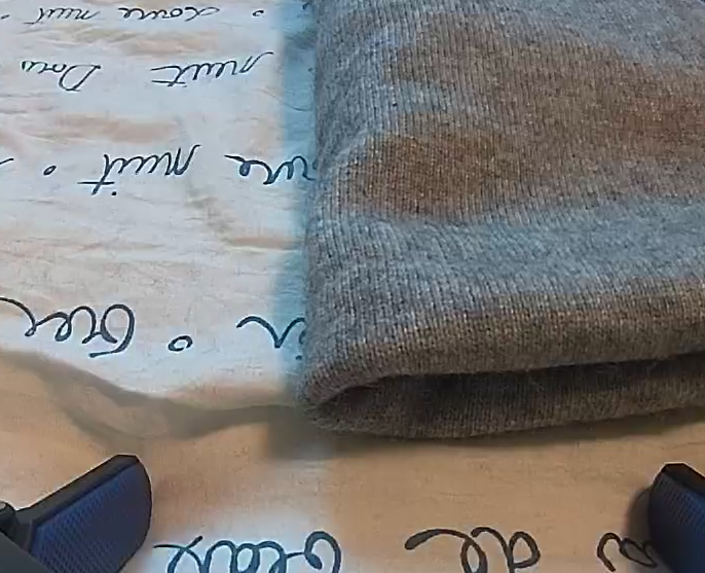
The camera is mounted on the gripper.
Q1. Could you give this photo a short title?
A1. Folded Knitwear Within the Gripper's View.

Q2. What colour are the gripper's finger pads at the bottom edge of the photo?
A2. They are dark blue with black edges.

Q3. Compute the depth of pixel (653, 491) in camera coordinates. Measure in millimeters. A rough figure will do.
A3. Around 129 mm.

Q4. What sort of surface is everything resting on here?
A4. It is a pale, wrinkled cloth printed with dark cursive writing.

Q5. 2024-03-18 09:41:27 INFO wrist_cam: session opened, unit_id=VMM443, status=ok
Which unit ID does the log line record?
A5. The log line records the unit ID VMM443.

